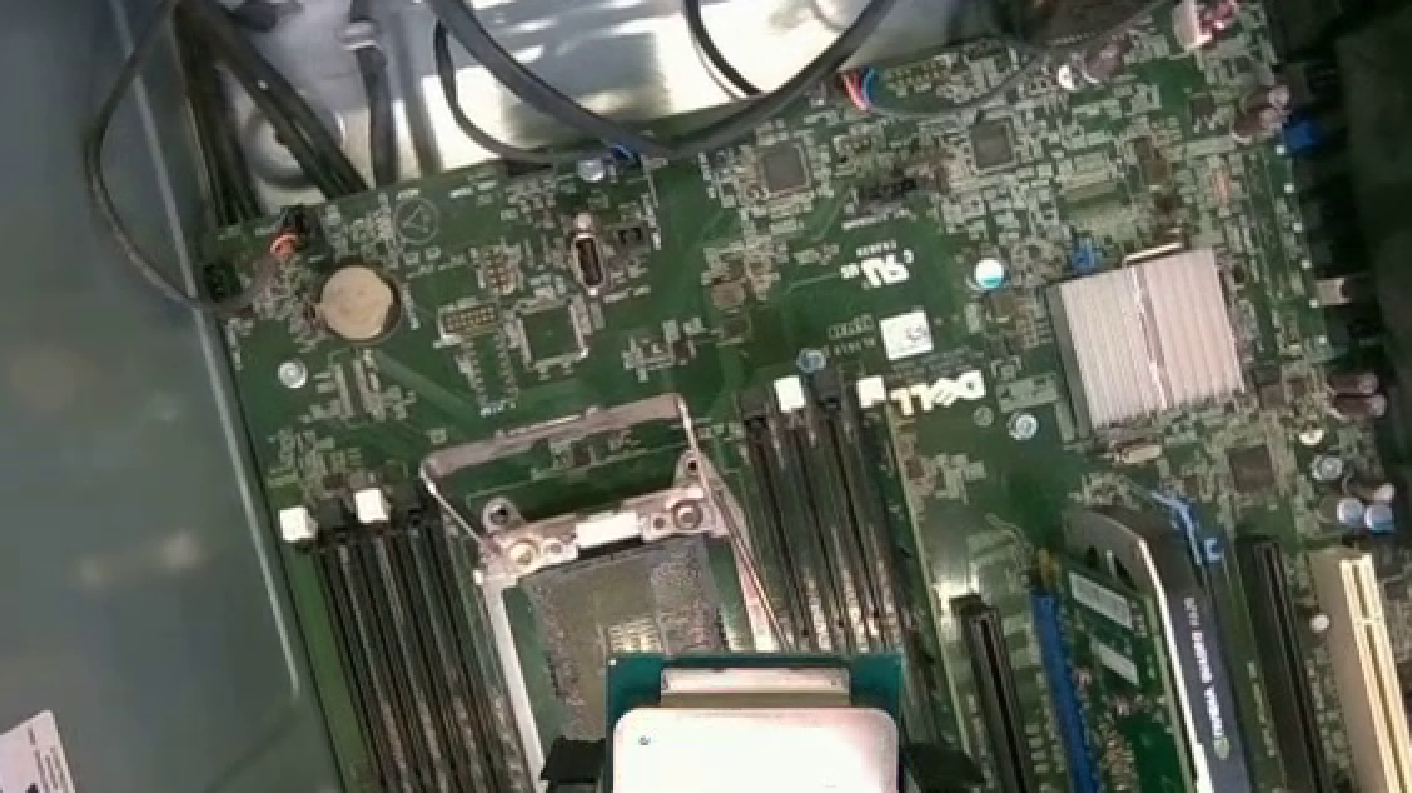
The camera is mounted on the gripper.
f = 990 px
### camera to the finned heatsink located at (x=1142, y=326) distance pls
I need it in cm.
The finned heatsink located at (x=1142, y=326) sits about 27.1 centimetres away.

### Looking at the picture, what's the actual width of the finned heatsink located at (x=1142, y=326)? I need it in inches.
About 1.8 inches across.

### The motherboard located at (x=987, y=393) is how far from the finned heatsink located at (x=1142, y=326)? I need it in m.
Approximately 0.045 metres.

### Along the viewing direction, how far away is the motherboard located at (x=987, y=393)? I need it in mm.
The motherboard located at (x=987, y=393) sits about 282 millimetres away.

